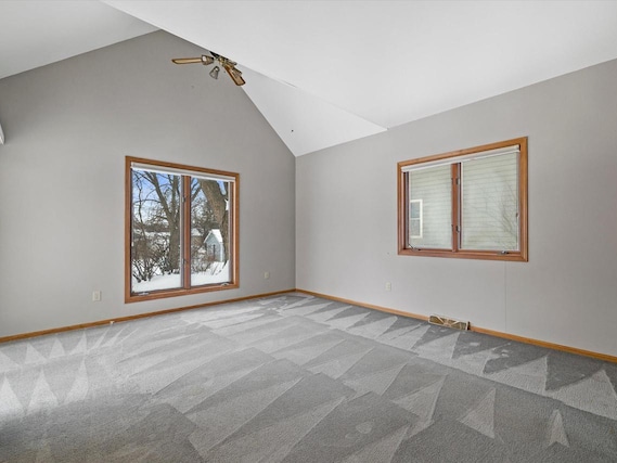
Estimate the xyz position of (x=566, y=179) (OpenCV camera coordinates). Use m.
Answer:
(2.49, -0.50, 2.98)

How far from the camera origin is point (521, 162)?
3284 mm

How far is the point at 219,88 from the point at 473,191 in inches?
160

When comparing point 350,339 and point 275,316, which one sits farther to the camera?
point 275,316

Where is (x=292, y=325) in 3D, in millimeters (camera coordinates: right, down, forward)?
(-194, 1162, 3954)

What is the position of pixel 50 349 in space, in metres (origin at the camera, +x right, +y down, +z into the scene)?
(-2.54, 1.17, 3.26)

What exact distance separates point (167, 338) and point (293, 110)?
3759 millimetres

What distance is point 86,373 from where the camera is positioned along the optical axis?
8.92 ft

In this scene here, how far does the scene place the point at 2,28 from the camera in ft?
8.58

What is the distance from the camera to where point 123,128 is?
425 cm

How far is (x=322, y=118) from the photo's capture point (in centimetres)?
501

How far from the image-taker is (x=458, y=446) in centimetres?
171

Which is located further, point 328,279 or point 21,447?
point 328,279

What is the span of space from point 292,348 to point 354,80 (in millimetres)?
2741

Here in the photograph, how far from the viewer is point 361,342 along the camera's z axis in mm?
3355

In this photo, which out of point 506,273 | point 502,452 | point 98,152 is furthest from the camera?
point 98,152

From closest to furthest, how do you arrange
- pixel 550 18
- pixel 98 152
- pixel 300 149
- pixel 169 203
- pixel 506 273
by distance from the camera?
1. pixel 550 18
2. pixel 506 273
3. pixel 98 152
4. pixel 169 203
5. pixel 300 149

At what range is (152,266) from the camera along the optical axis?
4.64m

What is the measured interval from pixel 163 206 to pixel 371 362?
362 cm

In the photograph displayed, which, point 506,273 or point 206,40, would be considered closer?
point 206,40

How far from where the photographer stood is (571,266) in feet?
9.68

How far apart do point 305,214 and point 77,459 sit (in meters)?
4.71

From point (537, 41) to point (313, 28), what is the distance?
1858 millimetres
